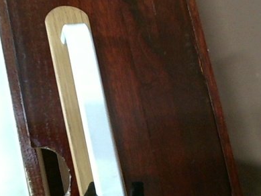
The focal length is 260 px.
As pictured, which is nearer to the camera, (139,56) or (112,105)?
(112,105)

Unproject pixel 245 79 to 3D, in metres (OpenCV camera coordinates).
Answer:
(0.108, -0.017, 0.242)

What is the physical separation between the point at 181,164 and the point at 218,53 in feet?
0.397

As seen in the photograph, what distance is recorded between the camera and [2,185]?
220 millimetres

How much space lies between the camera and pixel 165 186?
260 millimetres

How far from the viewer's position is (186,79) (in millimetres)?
279

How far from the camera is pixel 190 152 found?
0.271m

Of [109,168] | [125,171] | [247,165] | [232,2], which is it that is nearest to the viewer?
[109,168]

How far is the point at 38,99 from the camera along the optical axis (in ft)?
0.564

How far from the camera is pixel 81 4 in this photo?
0.186 m

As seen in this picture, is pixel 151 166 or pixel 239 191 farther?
pixel 239 191

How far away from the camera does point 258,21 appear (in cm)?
21.5

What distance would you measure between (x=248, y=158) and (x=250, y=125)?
0.037 metres

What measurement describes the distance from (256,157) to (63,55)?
20.2cm

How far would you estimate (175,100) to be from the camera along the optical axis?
0.273 metres

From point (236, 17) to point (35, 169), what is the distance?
227mm

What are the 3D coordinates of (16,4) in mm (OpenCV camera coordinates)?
(-77, -63, 176)
